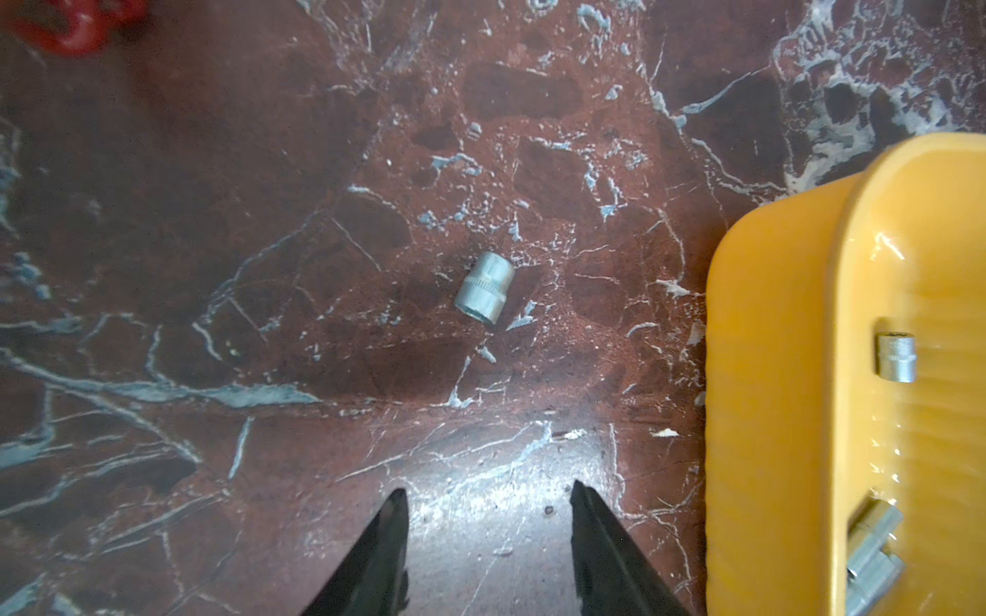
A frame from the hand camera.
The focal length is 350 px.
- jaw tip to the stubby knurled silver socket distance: 0.067 m
